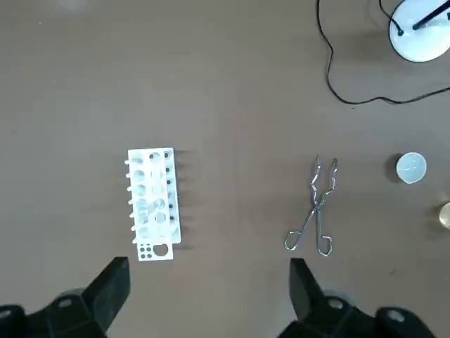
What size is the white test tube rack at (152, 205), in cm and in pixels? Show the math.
Physical size ≈ 21.9 cm
Edge pixels: (149, 149), (158, 259)
Apparent size = sqrt((158 - 149)^2 + (259 - 149)^2) = 110 px
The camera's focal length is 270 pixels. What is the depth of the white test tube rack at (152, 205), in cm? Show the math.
Distance from the camera = focal length * physical size / apparent size = 270 * 21.9 / 110 = 53.8 cm
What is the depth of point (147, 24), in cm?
58.4
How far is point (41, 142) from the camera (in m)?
0.61
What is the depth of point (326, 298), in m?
0.10
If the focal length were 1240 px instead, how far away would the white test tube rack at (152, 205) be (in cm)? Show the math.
Distance from the camera = focal length * physical size / apparent size = 1240 * 21.9 / 110 = 246.9 cm
